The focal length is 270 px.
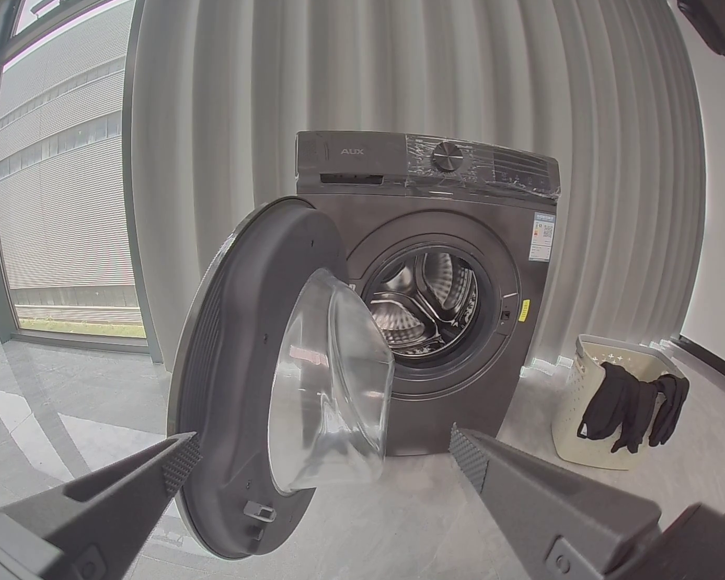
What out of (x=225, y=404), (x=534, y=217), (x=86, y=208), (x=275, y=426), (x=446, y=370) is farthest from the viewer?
(x=86, y=208)

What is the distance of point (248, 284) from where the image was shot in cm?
17.8

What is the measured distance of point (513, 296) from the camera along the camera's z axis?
0.617m

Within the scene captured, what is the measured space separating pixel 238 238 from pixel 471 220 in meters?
0.501

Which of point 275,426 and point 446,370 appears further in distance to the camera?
point 446,370

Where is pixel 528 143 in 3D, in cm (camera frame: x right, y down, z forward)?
(65.2, -55.5, 90.3)

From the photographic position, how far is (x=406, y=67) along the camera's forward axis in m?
0.843

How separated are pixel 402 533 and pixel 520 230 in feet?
2.450

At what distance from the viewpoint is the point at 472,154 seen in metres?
0.513

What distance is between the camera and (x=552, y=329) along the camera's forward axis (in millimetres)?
1225

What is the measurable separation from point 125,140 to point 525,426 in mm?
1906

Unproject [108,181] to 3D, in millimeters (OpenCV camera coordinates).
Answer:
(-1187, -546, 903)

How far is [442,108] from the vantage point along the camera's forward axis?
88.6cm

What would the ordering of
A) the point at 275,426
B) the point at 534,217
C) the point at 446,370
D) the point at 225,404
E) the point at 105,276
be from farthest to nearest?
1. the point at 105,276
2. the point at 446,370
3. the point at 534,217
4. the point at 275,426
5. the point at 225,404

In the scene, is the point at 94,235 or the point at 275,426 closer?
the point at 275,426

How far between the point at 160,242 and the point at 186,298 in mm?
240

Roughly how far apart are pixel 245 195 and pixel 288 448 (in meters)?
0.840

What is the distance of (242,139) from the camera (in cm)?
78.0

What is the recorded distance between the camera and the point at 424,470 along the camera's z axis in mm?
698

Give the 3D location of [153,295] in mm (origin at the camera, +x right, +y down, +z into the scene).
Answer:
(-814, 18, 870)

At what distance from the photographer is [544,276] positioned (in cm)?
60.7

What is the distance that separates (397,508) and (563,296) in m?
1.176

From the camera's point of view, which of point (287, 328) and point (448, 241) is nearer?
point (287, 328)
